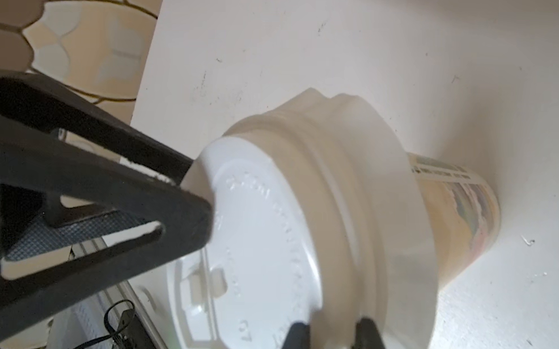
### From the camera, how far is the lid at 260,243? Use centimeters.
Approximately 11.7 centimeters

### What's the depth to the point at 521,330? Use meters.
Approximately 0.223 meters

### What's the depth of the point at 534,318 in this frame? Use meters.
Approximately 0.217 meters

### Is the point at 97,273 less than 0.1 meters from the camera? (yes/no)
No

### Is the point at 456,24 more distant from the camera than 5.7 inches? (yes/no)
Yes

